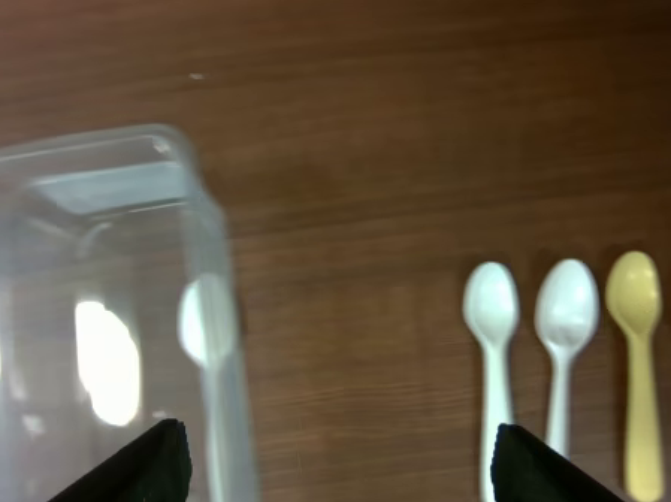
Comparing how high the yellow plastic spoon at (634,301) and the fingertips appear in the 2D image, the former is higher.
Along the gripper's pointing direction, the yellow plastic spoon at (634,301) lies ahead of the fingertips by 20.9 cm.
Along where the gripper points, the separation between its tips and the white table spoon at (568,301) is 20.8 cm.
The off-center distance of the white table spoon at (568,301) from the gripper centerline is 14.8 cm right.
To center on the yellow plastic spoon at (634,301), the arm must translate right.
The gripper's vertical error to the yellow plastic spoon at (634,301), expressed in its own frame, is 8.1 cm down.
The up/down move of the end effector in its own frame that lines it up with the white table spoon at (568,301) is 8.0 cm down.
